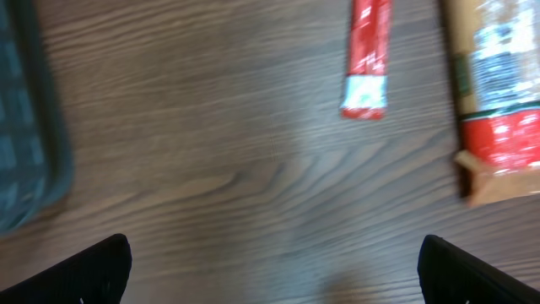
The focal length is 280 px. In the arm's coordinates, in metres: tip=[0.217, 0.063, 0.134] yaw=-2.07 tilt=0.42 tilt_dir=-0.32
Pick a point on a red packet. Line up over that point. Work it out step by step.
Red packet: at (364, 104)
Spot straight below the gripper: (282, 185)
Gap right in the picture ≈ 0.066 m
Gap up in the picture ≈ 0.068 m
Picture right, in the arm's axes = (cos(yaw), sin(yaw)) = (cos(-2.07), sin(-2.07)) = (-0.479, -0.878)
Picture up, in the arm's axes = (-sin(yaw), cos(yaw)) = (0.878, -0.479)
Move = gap right * picture right + gap up * picture up = 0.066 * (-0.479, -0.878) + 0.068 * (0.878, -0.479) = (0.028, -0.091) m
New position = tip + move = (0.217, 0.063) + (0.028, -0.091) = (0.245, -0.028) m
Length of the move = sqrt(0.028^2 + (-0.091)^2) = 0.095 m
Already lined up (within 0.02 m)? 0.095 >= 0.02, so no
